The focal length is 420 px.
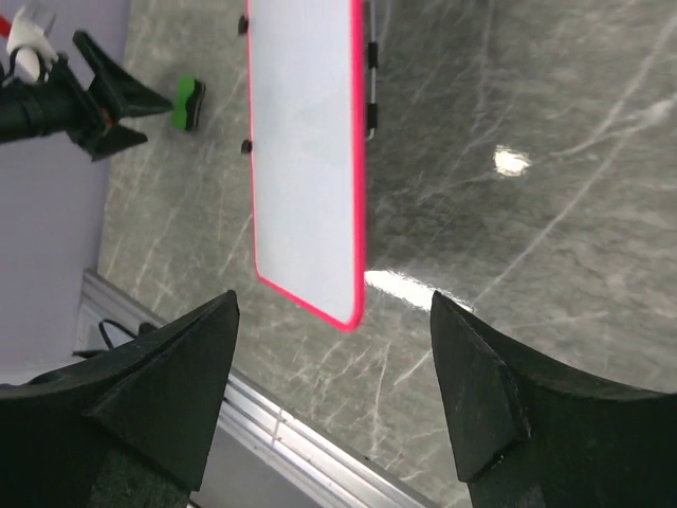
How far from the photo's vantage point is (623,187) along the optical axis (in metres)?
0.343

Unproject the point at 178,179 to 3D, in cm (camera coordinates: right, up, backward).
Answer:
(-25.6, 11.0, -62.9)

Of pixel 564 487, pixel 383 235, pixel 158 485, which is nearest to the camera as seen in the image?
pixel 564 487

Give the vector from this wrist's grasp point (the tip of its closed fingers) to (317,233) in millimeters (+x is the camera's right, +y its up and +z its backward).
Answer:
(-16, 32, -156)

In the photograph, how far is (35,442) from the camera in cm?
5.5

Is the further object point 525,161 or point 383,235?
point 383,235

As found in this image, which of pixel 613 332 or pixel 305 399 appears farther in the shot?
pixel 305 399

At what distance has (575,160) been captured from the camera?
359 mm

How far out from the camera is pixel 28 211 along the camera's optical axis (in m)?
0.668

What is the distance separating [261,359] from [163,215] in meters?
0.281

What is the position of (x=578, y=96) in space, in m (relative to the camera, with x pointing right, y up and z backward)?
(0.199, 0.134, -0.355)

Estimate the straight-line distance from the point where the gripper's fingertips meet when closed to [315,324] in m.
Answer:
0.375

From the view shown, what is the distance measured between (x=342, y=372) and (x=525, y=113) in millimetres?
342

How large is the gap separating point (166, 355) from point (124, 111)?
1.541 ft

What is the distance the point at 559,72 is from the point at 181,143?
1.654 ft

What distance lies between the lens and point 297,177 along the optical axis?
0.345m

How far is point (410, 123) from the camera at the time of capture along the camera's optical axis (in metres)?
0.433

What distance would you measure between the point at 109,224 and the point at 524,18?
0.706m

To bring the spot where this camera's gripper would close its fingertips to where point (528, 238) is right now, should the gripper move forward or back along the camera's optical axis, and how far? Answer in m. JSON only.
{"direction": "forward", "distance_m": 0.235}

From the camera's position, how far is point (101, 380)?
0.074 m

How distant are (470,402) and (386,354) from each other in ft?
1.239

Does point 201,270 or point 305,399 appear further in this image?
point 201,270

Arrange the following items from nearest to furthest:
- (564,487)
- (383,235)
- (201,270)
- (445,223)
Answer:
1. (564,487)
2. (445,223)
3. (383,235)
4. (201,270)

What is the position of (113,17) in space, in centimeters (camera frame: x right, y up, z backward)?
(-37.7, 37.9, -66.5)

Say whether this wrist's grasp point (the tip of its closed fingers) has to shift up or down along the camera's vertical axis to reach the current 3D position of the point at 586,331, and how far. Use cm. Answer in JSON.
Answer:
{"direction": "down", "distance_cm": 5.2}

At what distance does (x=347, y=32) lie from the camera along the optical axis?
24.6 cm

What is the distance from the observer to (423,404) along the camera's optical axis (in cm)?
45.0
